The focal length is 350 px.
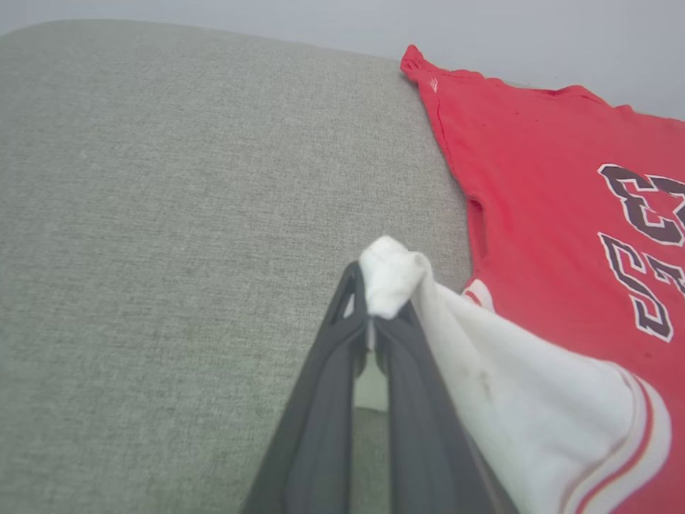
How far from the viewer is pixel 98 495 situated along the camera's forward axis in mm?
125

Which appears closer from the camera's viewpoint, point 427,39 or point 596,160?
point 596,160

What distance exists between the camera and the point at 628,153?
0.918 feet

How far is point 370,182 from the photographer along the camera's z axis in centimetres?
21.6

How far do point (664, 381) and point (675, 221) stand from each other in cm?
14.3

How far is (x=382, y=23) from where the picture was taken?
496mm

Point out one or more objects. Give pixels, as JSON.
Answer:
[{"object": "bunched white cloth", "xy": [499, 386]}]

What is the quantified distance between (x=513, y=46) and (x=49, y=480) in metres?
0.66

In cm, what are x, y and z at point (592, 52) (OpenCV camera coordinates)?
(39.3, -32.5, 49.1)

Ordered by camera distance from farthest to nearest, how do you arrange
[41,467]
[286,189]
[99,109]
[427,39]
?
[427,39]
[99,109]
[286,189]
[41,467]

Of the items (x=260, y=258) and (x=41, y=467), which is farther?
(x=260, y=258)

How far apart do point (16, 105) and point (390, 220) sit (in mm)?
263

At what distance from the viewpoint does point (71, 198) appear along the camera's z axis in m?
0.19

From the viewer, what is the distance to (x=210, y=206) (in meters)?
0.19

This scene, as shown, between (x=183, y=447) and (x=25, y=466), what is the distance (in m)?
0.05

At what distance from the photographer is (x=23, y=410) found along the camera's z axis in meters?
0.14

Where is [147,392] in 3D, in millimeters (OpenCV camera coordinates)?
(-74, 52, 142)

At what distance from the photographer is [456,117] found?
0.28m
